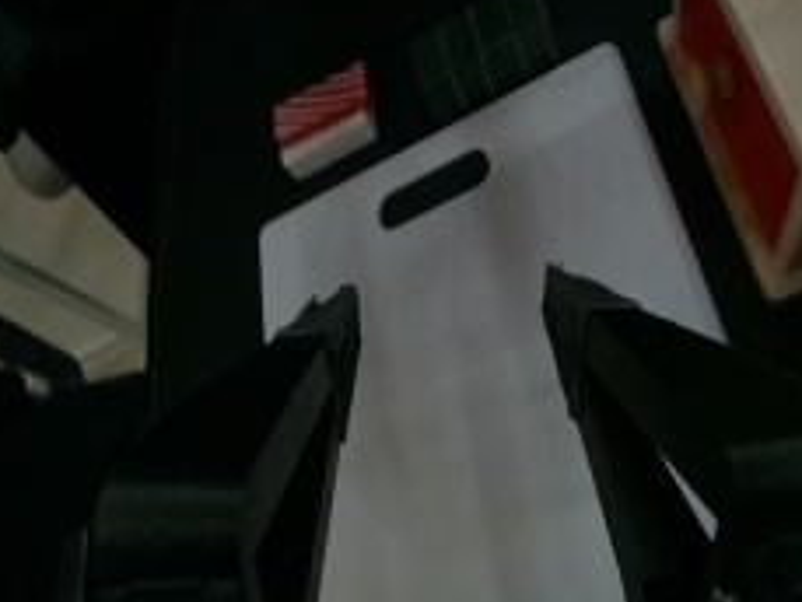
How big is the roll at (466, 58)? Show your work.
Actual size ≈ 9.3 cm
Edge pixels: (417, 85), (546, 15)
Apparent size = √((546 - 417)² + (85 - 15)²) = 147 px
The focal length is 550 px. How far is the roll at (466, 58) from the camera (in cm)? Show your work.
Distance from the camera = focal length × actual size / apparent size = 550 × 9.3 / 147 = 34.8 cm
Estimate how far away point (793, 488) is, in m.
0.070
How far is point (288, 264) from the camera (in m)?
0.415
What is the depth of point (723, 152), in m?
0.306
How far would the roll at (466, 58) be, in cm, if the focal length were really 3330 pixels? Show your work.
Distance from the camera = focal length × actual size / apparent size = 3330 × 9.3 / 147 = 210.7 cm
